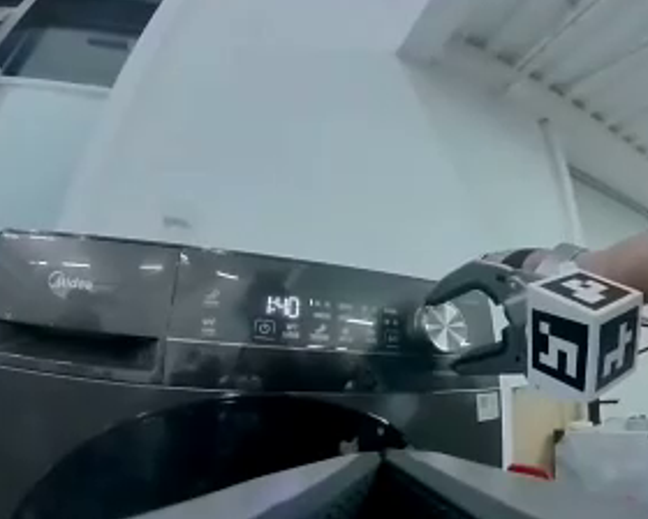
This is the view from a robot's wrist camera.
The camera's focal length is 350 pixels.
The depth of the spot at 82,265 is 29.5 centimeters.
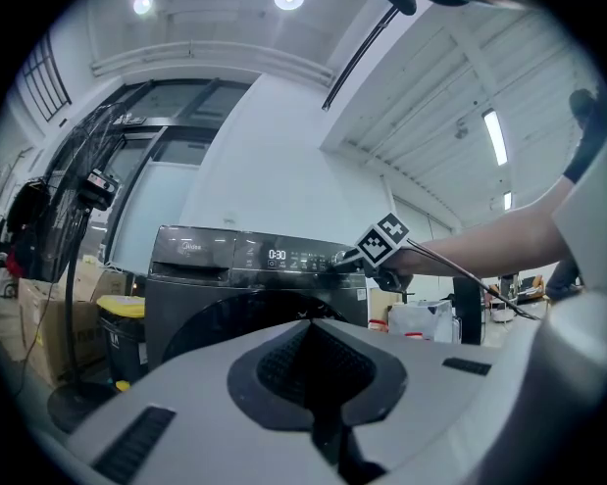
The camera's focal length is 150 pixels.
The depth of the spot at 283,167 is 137.6 centimeters.
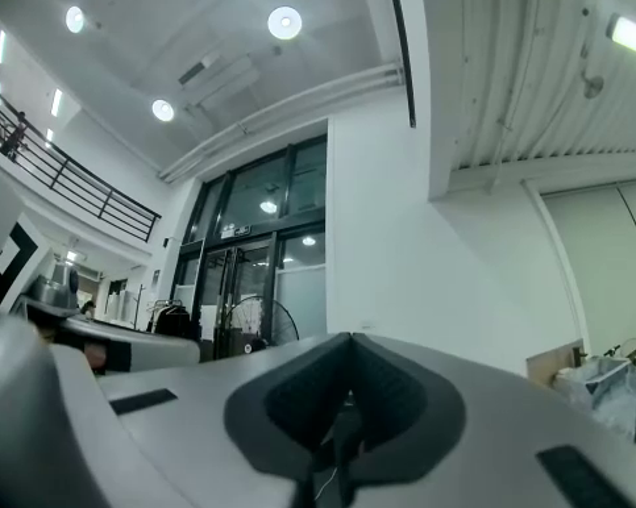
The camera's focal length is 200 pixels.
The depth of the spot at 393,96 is 255.1 centimeters.
